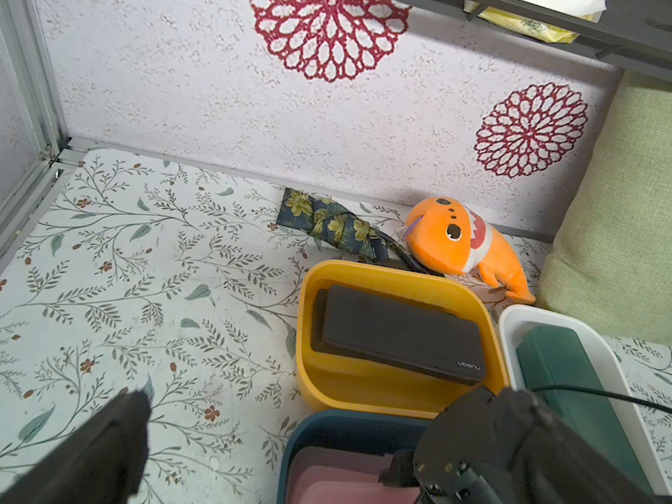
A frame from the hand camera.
> Is the separation between the yellow tub near 360,379 and the tool tip below 17 cm? Write 1 for yes and 0 for no.
0
